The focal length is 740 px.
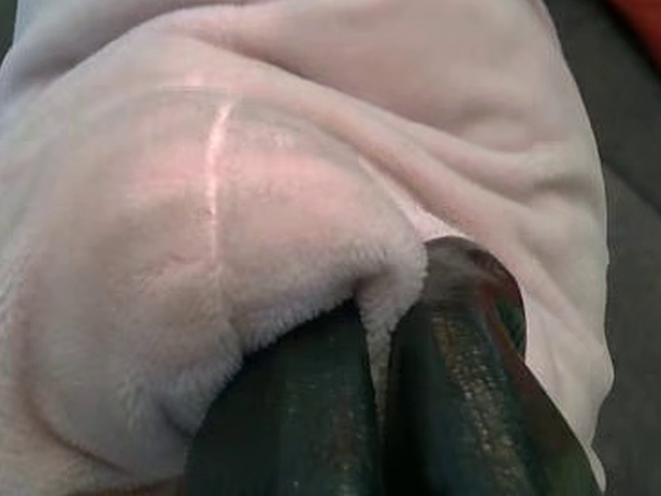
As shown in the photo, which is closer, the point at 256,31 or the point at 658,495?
the point at 256,31

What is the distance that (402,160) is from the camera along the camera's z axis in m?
0.123

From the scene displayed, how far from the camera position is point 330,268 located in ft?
0.218

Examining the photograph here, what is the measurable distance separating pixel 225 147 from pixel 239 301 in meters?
0.016

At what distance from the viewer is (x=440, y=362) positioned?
0.213 ft

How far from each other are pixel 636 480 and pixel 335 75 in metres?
0.446

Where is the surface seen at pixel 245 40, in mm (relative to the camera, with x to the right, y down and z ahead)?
(-16, -38, 134)

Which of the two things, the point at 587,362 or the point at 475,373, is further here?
the point at 587,362

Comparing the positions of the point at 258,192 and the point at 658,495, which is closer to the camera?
the point at 258,192

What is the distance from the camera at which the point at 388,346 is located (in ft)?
0.228

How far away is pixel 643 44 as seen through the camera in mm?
626

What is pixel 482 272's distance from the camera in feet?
0.259

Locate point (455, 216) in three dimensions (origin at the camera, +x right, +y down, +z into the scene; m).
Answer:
(0.022, -0.006, 0.129)

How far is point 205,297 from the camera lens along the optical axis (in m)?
0.064

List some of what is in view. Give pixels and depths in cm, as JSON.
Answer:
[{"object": "pink plush", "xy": [210, 216], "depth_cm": 6.6}]

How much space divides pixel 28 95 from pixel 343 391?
14.0 centimetres

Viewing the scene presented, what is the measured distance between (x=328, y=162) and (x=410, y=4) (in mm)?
79

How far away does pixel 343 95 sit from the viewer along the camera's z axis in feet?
0.412
